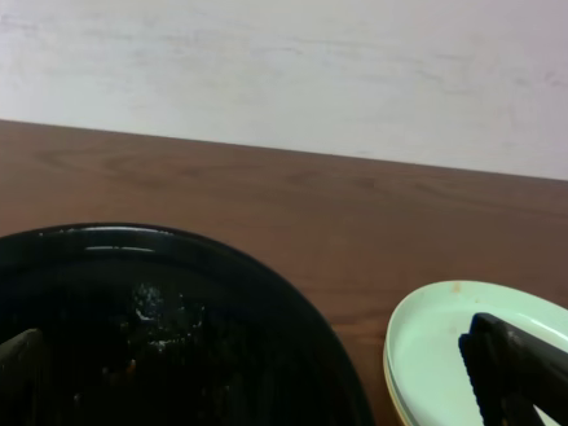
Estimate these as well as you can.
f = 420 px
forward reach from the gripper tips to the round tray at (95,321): 175 millimeters
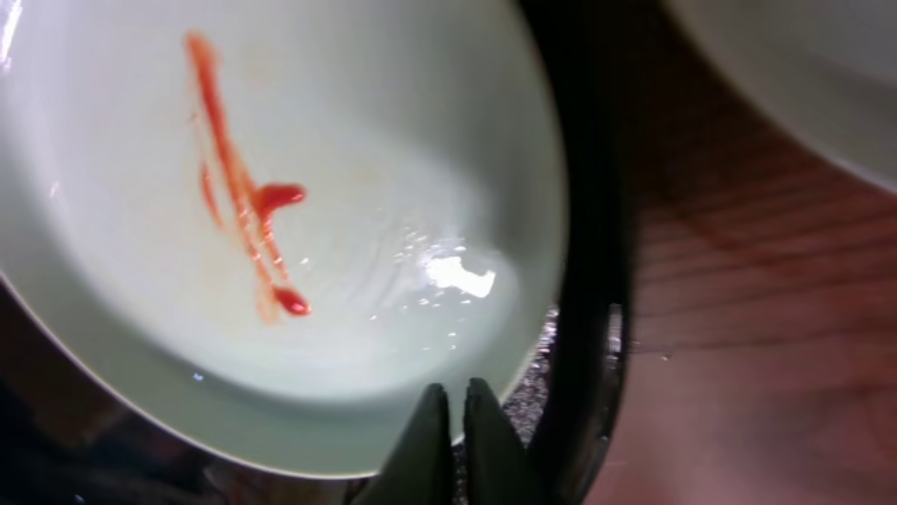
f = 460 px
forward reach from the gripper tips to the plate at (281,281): 57 millimeters
